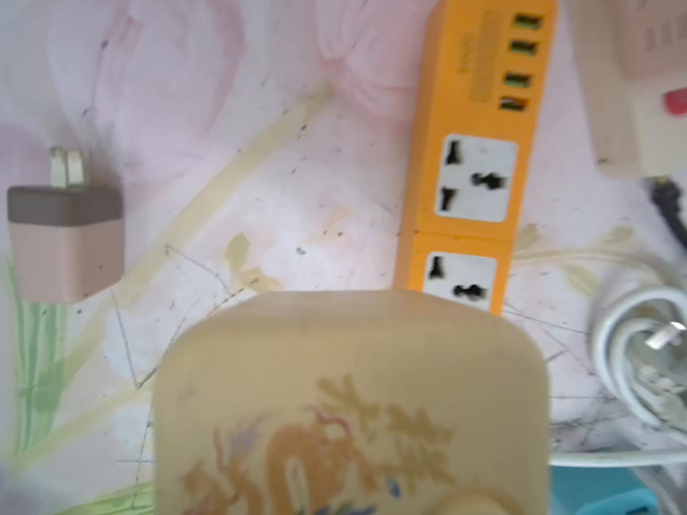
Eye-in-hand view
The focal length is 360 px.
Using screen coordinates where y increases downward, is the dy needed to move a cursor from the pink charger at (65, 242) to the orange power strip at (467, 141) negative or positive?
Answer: negative
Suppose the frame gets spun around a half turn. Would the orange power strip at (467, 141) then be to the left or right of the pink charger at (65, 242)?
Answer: left
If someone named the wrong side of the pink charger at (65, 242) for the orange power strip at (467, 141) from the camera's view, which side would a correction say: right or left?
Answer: right
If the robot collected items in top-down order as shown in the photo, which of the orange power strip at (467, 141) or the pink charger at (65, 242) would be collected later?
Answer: the pink charger
